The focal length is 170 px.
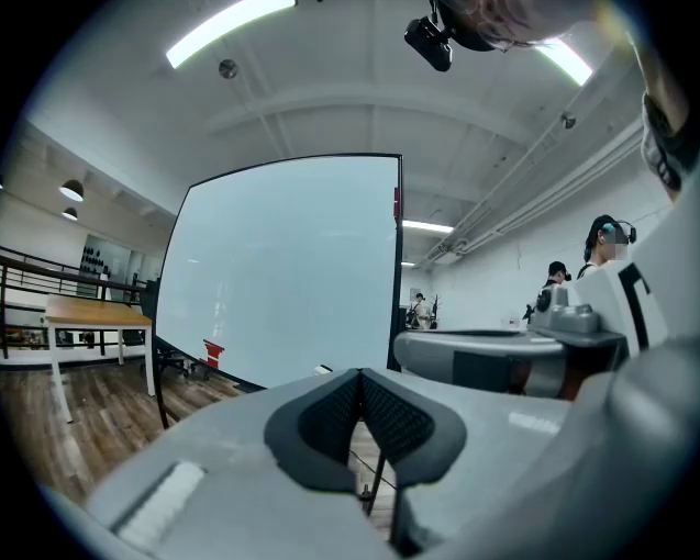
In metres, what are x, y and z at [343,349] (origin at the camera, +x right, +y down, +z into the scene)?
(-0.019, 0.202, 0.456)

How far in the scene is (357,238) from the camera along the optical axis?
0.503 metres

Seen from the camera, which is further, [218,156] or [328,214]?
[218,156]

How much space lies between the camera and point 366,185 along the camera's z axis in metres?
0.530

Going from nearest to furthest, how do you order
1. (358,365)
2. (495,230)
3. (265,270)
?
(358,365) < (265,270) < (495,230)

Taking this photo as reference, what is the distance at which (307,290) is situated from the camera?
1.633 feet

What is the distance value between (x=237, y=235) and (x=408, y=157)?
295.0 cm

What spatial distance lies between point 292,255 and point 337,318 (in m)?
0.251

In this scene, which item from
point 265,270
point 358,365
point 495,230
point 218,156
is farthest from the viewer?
point 495,230

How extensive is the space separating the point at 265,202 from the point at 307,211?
194mm

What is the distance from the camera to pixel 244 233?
0.563m

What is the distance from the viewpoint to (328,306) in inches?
18.97

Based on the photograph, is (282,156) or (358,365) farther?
(282,156)

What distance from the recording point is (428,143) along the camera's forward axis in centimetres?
202.2

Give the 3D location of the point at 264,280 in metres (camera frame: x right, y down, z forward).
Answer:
(-0.287, 0.002, 0.521)

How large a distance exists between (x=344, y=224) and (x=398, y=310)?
1.025ft

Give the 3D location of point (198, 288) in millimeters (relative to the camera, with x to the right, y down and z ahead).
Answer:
(-637, 34, 557)

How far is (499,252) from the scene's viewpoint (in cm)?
321.8

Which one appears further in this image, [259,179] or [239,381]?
[259,179]

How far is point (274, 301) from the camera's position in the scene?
19.91 inches

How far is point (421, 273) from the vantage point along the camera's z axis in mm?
5576

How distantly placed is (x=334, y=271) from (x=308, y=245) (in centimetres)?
12.6

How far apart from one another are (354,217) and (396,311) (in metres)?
0.318
